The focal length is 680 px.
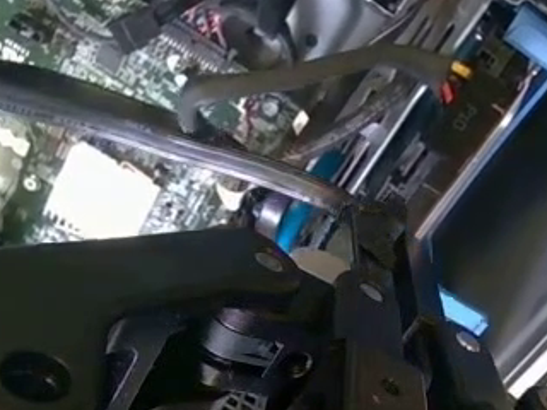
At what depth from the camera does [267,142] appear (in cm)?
32.1

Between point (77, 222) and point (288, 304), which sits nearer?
point (288, 304)

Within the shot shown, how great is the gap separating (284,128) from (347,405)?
0.797ft

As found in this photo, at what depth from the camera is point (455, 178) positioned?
18.0cm

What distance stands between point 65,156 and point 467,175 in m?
0.221

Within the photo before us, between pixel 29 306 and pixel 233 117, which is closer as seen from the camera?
pixel 29 306

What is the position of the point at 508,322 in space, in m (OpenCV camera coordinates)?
(0.076, 0.037, 0.209)

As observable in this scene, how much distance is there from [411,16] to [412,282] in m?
0.114

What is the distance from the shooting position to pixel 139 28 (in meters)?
0.291

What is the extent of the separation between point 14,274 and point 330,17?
9.87 inches

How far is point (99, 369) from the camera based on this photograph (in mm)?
75

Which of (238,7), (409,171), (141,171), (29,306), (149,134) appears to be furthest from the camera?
(141,171)

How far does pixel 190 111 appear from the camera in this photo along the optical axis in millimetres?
162

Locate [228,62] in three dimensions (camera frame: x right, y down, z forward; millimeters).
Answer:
(-19, -62, 309)

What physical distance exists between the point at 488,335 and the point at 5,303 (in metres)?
0.171

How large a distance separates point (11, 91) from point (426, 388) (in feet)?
0.346

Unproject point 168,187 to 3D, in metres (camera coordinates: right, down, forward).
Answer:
(-0.050, -0.008, 0.339)

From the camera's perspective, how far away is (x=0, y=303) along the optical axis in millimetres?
79

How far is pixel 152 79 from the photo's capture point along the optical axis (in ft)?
1.055

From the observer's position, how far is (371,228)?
14.2 centimetres

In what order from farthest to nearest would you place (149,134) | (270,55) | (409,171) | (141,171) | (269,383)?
(141,171), (270,55), (409,171), (149,134), (269,383)

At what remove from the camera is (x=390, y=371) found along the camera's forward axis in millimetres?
91

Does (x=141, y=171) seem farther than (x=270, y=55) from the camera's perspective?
Yes
